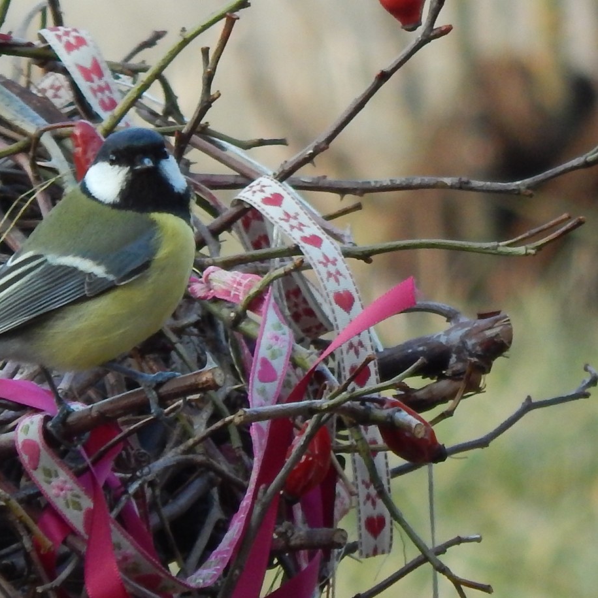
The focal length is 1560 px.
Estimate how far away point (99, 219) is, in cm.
53.3
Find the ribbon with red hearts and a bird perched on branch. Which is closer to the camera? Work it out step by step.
Ribbon with red hearts: pixel (341, 316), depth ≈ 41.7 cm
Bird perched on branch: pixel (79, 274), depth ≈ 51.0 cm
Compare the depths: 41.7 < 51.0
Answer: ribbon with red hearts
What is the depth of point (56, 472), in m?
0.398
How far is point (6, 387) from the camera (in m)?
0.418
